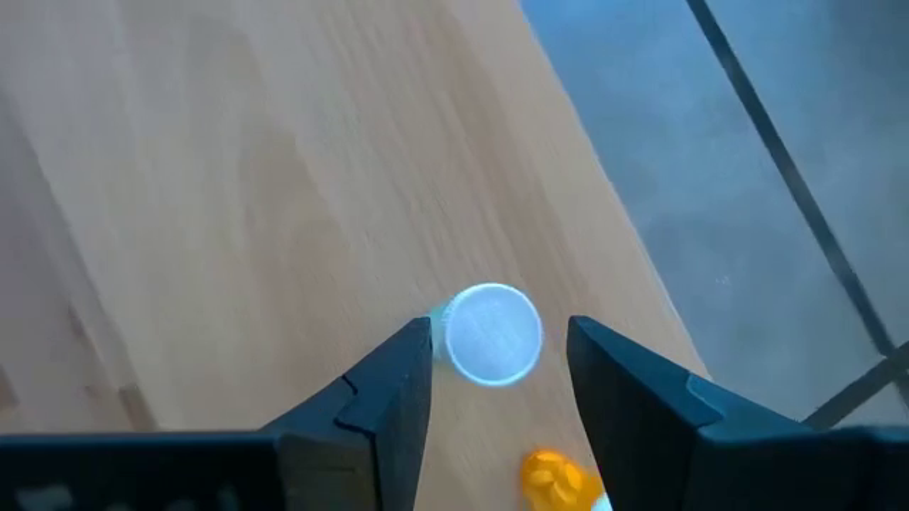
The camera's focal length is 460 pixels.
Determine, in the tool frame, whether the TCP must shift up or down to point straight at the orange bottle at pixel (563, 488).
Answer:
down
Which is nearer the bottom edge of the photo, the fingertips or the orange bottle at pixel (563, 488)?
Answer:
the orange bottle at pixel (563, 488)
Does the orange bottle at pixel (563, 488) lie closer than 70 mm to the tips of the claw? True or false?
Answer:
false
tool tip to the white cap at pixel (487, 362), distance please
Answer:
about 8 mm
